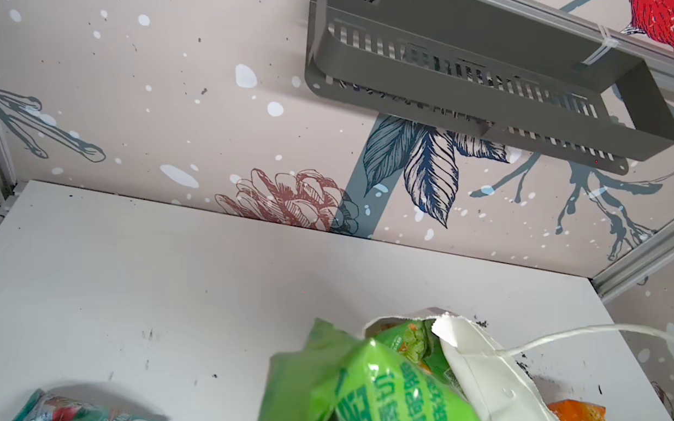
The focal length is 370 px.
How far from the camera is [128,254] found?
52.6 cm

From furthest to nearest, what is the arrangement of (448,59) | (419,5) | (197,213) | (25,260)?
(197,213), (25,260), (448,59), (419,5)

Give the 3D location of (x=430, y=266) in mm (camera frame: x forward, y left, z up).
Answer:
(728, -176, -100)

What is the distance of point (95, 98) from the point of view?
1.590 feet

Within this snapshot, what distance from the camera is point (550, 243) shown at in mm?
806

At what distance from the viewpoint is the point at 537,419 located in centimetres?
29.2

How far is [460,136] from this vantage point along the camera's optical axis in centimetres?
60.4

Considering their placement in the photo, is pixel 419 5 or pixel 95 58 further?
pixel 95 58

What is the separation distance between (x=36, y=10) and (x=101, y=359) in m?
0.398

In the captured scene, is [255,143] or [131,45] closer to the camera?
[131,45]

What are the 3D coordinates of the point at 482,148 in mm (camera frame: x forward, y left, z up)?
(626, -235, 95)

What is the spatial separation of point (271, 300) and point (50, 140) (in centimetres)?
40.2

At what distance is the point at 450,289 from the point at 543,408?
421 millimetres

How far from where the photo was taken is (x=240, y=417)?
44.8cm

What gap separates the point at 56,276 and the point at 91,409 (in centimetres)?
20.2

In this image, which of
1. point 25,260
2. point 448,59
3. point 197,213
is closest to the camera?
point 448,59

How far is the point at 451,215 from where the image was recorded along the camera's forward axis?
2.385 ft

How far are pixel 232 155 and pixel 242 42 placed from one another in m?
0.172

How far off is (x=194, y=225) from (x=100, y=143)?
183mm

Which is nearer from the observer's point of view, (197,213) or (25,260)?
(25,260)

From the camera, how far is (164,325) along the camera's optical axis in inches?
18.98

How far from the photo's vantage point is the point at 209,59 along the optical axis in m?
0.471

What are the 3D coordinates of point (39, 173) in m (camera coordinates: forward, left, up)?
(0.554, 0.481, 0.056)
